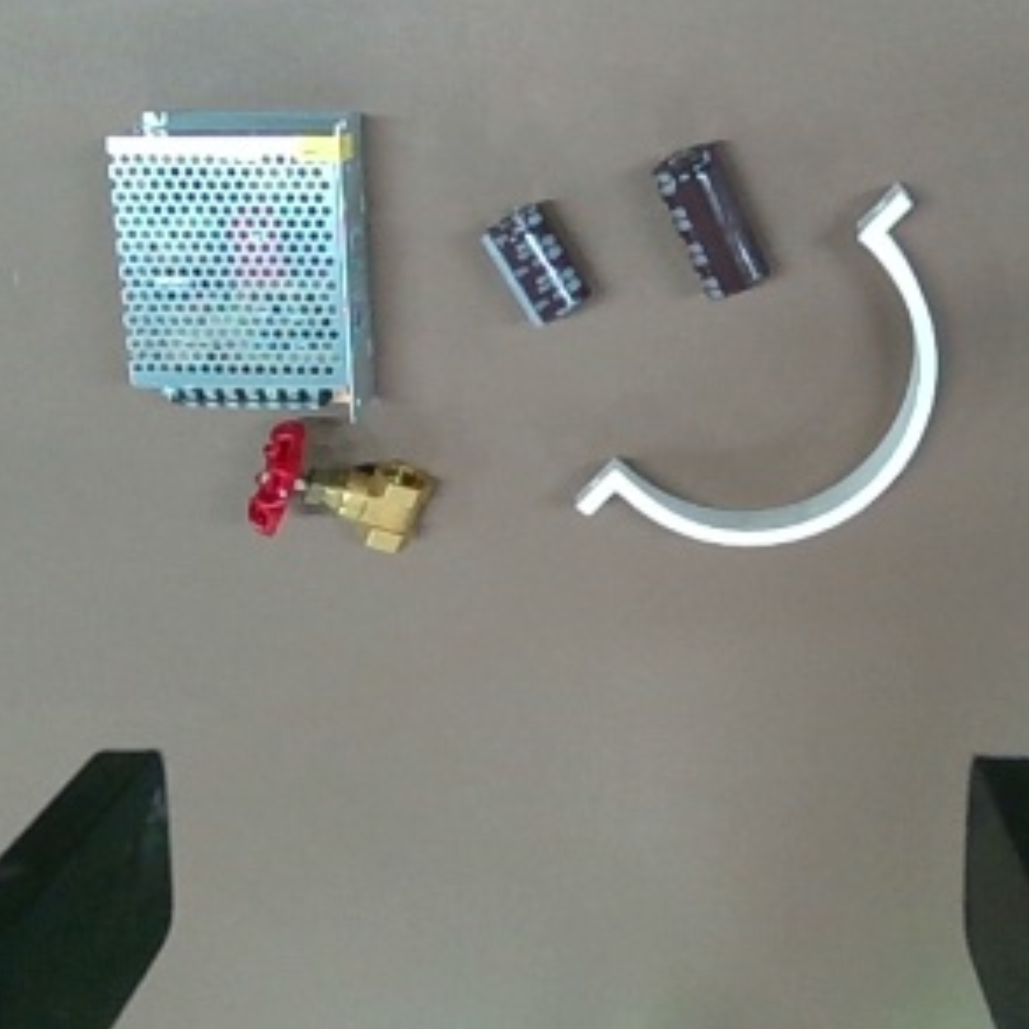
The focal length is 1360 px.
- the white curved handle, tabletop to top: 0.02 m
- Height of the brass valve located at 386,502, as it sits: 0.02 m
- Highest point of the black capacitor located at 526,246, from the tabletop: 0.03 m
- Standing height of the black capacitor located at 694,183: 0.02 m
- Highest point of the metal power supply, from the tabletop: 0.04 m
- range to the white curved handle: 0.60 m
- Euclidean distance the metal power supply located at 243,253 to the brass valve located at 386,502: 0.13 m
